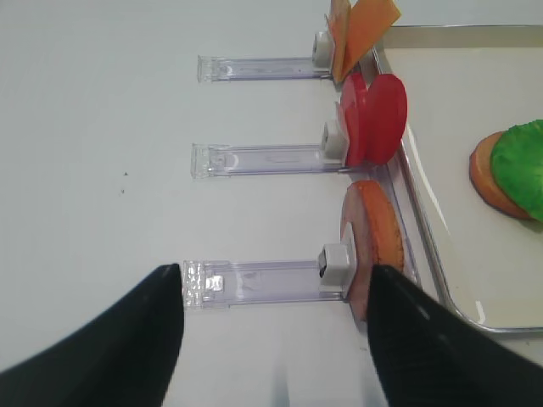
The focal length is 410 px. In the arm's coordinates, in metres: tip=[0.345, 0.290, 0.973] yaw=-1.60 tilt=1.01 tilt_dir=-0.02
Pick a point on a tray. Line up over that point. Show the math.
Tray: at (441, 281)
Spot straight below the gripper: (278, 404)
Error right in the picture ≈ 0.132 m
Error up in the picture ≈ 0.086 m
Picture right, in the arm's axes = (cos(yaw), sin(yaw)) = (cos(-1.60), sin(-1.60)) = (-0.029, -1.000)
Picture up, in the arm's axes = (-sin(yaw), cos(yaw)) = (1.000, -0.029)
Move = error right × picture right + error up × picture up = 0.132 × (-0.029, -1.000) + 0.086 × (1.000, -0.029) = (0.082, -0.134) m
New position = tip + move = (0.345, 0.290) + (0.082, -0.134) = (0.427, 0.156) m
Distance to move = √(0.082² + (-0.134)²) = 0.157 m
Lined up before moving (within 0.02 m)? 0.157 ≥ 0.02, so no
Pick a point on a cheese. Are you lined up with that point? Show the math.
Cheese: at (360, 30)
Spot straight below the gripper: (278, 404)
Error right in the picture ≈ 0.093 m
Error up in the picture ≈ 0.341 m
Picture right, in the arm's axes = (cos(yaw), sin(yaw)) = (cos(-1.60), sin(-1.60)) = (-0.029, -1.000)
Picture up, in the arm's axes = (-sin(yaw), cos(yaw)) = (1.000, -0.029)
Move = error right × picture right + error up × picture up = 0.093 × (-0.029, -1.000) + 0.341 × (1.000, -0.029) = (0.338, -0.103) m
New position = tip + move = (0.345, 0.290) + (0.338, -0.103) = (0.683, 0.187) m
Distance to move = √(0.338² + (-0.103)²) = 0.353 m
Lined up (within 0.02 m)? 0.353 ≥ 0.02, so no
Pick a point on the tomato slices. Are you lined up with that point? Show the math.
Tomato slices: at (372, 119)
Spot straight below the gripper: (278, 404)
Error right in the picture ≈ 0.084 m
Error up in the picture ≈ 0.203 m
Picture right, in the arm's axes = (cos(yaw), sin(yaw)) = (cos(-1.60), sin(-1.60)) = (-0.029, -1.000)
Picture up, in the arm's axes = (-sin(yaw), cos(yaw)) = (1.000, -0.029)
Move = error right × picture right + error up × picture up = 0.084 × (-0.029, -1.000) + 0.203 × (1.000, -0.029) = (0.201, -0.090) m
New position = tip + move = (0.345, 0.290) + (0.201, -0.090) = (0.546, 0.200) m
Distance to move = √(0.201² + (-0.090)²) = 0.220 m
Lined up (within 0.02 m)? 0.220 ≥ 0.02, so no
